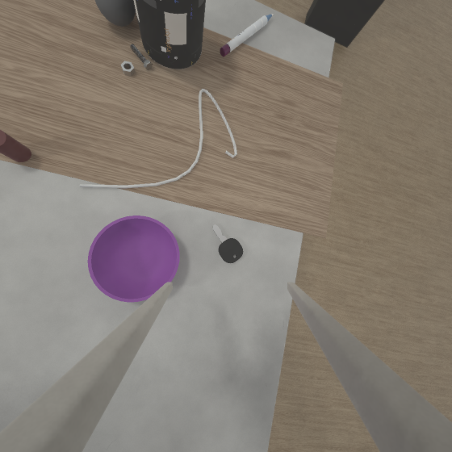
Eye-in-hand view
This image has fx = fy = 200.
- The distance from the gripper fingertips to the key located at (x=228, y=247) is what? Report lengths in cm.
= 11.4
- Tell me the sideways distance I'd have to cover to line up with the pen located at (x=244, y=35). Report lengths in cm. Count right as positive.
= 2.1
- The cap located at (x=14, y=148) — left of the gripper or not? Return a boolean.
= true
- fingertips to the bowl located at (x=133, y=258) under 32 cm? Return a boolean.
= true
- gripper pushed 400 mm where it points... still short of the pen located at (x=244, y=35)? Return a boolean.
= false
